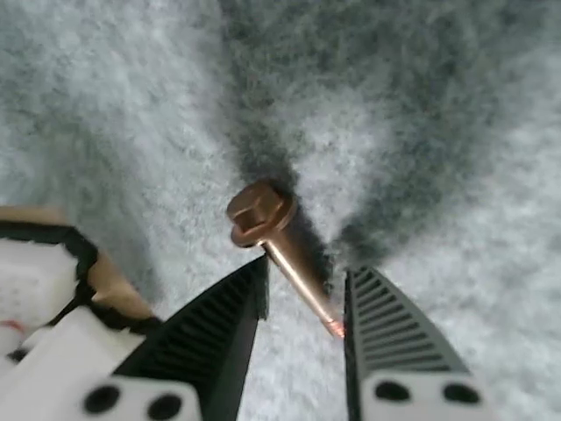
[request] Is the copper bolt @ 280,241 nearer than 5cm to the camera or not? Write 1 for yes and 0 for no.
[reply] 0
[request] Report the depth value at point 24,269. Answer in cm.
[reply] Maybe 15.5cm.
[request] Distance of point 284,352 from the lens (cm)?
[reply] The depth is 15.5cm.
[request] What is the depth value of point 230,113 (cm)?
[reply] Roughly 10.5cm.
